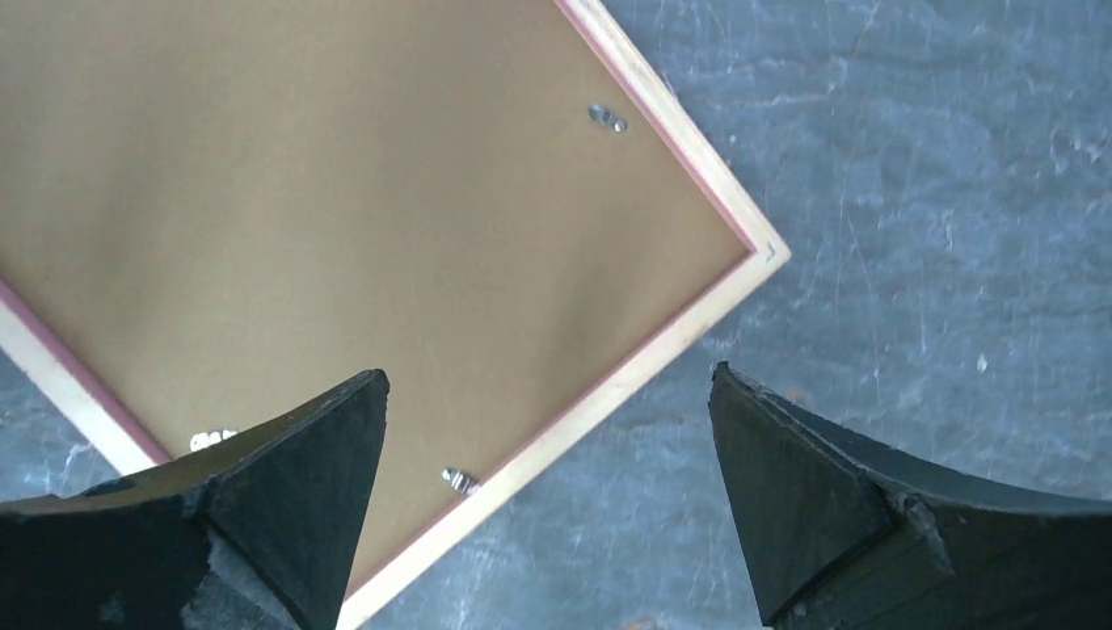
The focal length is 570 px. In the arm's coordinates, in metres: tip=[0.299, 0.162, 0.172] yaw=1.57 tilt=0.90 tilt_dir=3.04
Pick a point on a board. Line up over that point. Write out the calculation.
Board: at (325, 190)
Spot straight below the gripper: (514, 348)
Gap right in the image ≈ -0.099 m
Gap up in the image ≈ 0.083 m
Image right, in the arm's axes = (cos(yaw), sin(yaw)) = (cos(1.57), sin(1.57)) = (0.001, 1.000)
Image up, in the arm's axes = (-sin(yaw), cos(yaw)) = (-1.000, 0.001)
Move = gap right * image right + gap up * image up = -0.099 * (0.001, 1.000) + 0.083 * (-1.000, 0.001) = (-0.083, -0.099) m
Target = tip + move = (0.299, 0.162) + (-0.083, -0.099) = (0.216, 0.063) m
Distance to move = sqrt((-0.083)^2 + (-0.099)^2) = 0.129 m
Lined up already (within 0.02 m)? 0.129 >= 0.02, so no
